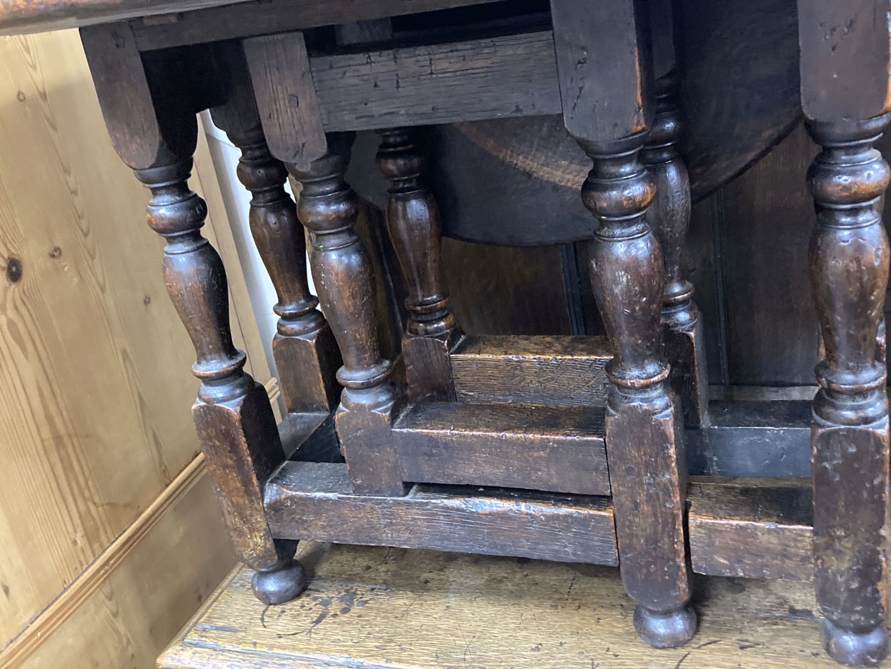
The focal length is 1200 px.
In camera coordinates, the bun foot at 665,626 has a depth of 1.149 metres.
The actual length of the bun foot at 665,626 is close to 0.058 metres.
